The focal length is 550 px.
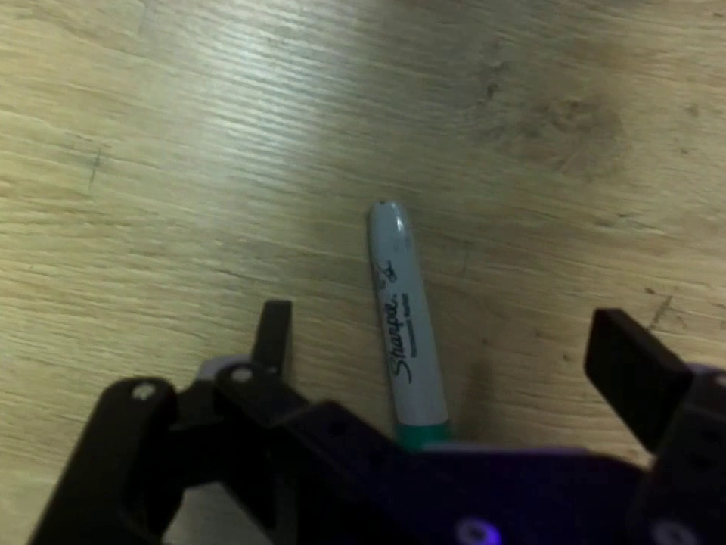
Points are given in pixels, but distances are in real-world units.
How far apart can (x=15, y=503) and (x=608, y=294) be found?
0.822 feet

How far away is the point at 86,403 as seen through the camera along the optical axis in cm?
20.9

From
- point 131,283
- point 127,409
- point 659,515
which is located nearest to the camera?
point 659,515

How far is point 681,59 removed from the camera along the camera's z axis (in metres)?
0.24

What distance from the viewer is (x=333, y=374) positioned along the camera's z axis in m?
0.22

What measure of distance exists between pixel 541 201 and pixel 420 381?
90 millimetres

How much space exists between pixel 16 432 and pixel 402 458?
18.6cm

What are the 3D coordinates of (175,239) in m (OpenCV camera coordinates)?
(-0.074, -0.013, 0.214)

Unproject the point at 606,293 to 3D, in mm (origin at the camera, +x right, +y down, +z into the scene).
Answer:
(101, 9, 238)

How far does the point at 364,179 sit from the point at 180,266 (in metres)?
0.08

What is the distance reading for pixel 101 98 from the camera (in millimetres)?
211

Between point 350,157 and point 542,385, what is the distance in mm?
123

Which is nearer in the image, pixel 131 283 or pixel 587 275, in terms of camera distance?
pixel 131 283

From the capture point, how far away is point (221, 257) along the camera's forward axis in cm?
21.7

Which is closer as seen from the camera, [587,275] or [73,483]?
[73,483]

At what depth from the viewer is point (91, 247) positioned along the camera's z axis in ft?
0.69

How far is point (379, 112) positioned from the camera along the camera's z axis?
8.89 inches

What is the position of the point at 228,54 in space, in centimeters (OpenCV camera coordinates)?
(-5.4, -8.7, 21.8)

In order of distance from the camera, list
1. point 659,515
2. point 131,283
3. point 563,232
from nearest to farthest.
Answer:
1. point 659,515
2. point 131,283
3. point 563,232

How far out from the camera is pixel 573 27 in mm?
237

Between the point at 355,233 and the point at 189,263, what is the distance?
67mm

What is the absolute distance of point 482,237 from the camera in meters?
0.23

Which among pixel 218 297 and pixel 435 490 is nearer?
pixel 435 490
